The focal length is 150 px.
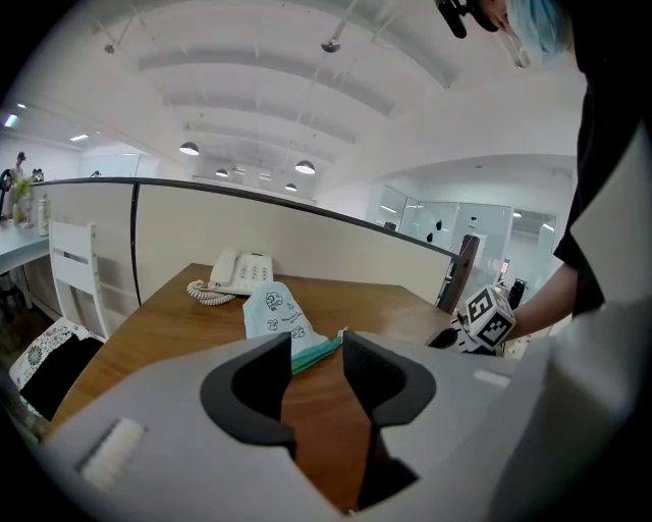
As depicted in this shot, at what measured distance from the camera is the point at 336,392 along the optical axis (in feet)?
0.600

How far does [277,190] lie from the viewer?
17.089 ft

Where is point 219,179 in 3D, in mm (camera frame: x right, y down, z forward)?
(-3620, -2740, 4429)

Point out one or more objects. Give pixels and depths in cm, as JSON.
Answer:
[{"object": "pouch", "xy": [273, 311], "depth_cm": 27.2}]

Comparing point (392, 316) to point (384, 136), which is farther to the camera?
point (384, 136)

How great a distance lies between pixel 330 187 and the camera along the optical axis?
191.04 inches

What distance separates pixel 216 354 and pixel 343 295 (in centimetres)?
48.6

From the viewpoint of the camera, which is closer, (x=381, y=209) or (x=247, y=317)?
(x=247, y=317)

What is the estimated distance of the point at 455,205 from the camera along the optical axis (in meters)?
3.008

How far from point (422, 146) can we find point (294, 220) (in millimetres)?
2940

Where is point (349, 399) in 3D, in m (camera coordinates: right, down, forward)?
(0.038, 0.202, 0.173)

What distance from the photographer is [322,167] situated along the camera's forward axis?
16.190 ft

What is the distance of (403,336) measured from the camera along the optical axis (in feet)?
1.145

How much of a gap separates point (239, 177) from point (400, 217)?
18.053ft

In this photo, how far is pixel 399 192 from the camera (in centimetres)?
391.2

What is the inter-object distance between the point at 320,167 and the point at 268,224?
5.372 metres

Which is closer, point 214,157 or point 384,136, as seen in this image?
point 384,136

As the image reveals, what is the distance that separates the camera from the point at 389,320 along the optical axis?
420mm
